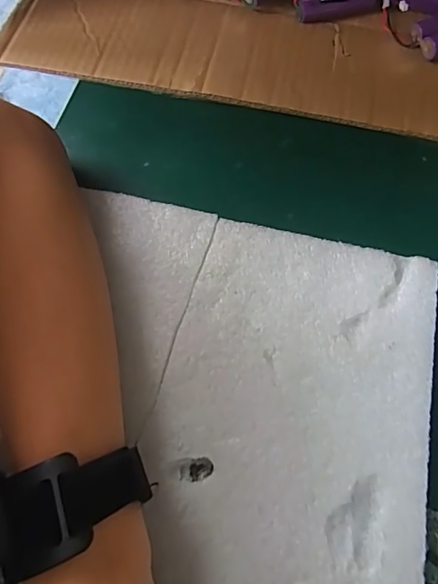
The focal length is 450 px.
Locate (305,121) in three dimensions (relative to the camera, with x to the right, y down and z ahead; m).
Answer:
(0.065, -0.129, 0.316)

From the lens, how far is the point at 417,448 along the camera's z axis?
255mm

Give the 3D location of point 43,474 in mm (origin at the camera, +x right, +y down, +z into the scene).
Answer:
(-68, 68, 203)

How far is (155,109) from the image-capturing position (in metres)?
0.322

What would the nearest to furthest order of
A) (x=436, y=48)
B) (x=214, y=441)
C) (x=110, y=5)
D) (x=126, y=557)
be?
(x=126, y=557)
(x=214, y=441)
(x=436, y=48)
(x=110, y=5)

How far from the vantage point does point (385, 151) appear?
1.024 ft

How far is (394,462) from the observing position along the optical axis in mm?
253

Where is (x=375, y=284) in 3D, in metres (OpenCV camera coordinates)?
(0.095, -0.007, 0.271)

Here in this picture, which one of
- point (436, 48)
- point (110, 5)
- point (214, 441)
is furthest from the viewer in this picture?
point (110, 5)

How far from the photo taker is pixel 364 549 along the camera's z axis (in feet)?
0.810

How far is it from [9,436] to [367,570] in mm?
176

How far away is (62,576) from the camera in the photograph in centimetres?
20.0

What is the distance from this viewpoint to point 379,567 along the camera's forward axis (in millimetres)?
243

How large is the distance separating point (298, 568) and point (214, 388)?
0.089m

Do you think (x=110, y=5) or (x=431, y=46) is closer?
(x=431, y=46)

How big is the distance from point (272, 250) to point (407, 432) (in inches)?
4.85

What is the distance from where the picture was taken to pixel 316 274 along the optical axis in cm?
27.6

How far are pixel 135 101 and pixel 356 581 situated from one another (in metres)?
0.317

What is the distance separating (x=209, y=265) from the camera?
28.1 centimetres

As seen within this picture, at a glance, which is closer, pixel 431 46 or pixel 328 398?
pixel 328 398

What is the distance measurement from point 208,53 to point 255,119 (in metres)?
0.069

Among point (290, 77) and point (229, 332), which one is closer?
point (229, 332)

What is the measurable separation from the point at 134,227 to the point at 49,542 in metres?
0.161
